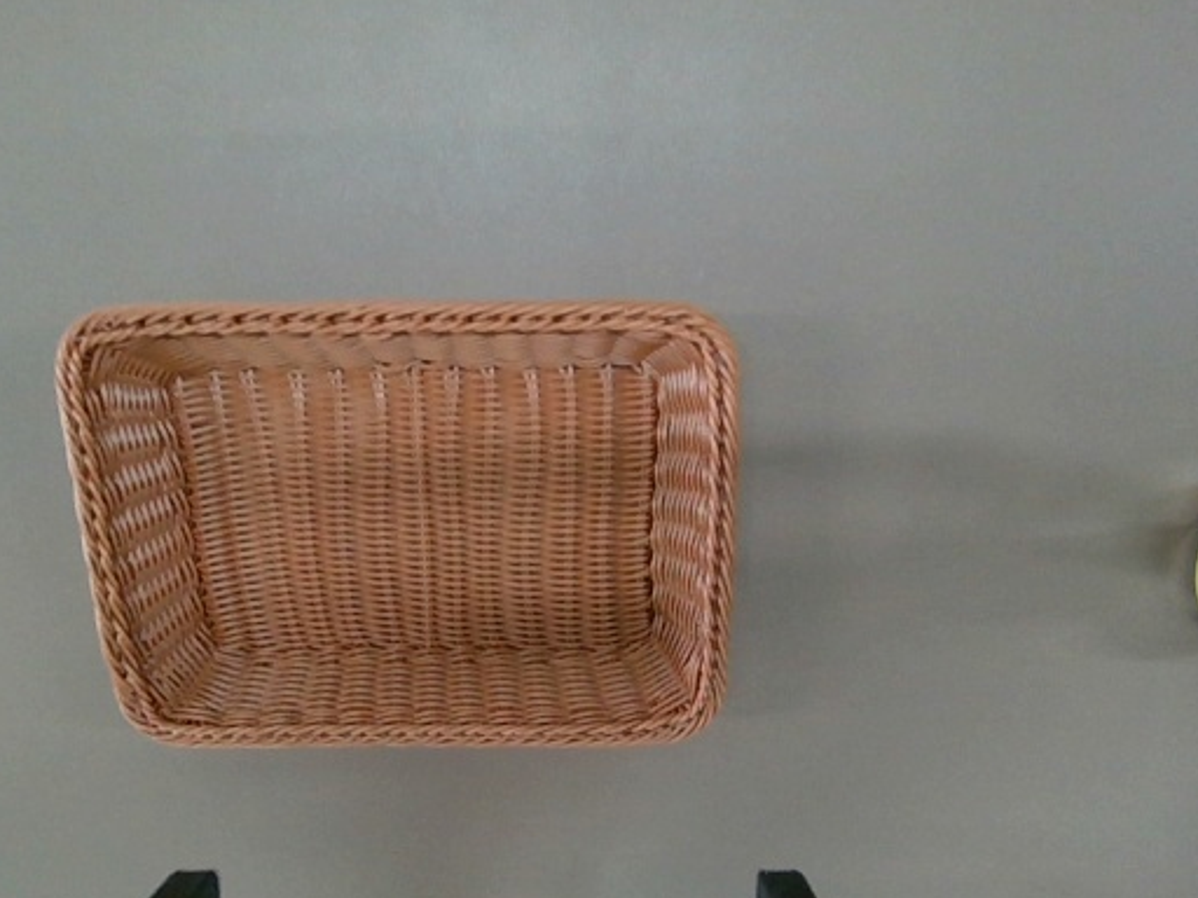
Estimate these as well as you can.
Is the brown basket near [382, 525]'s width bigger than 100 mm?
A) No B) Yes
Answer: B
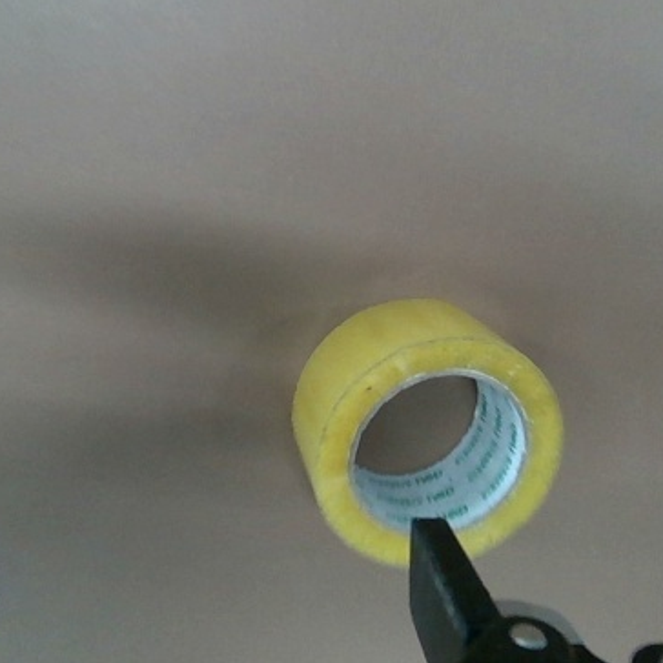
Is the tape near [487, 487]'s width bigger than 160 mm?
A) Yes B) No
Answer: B
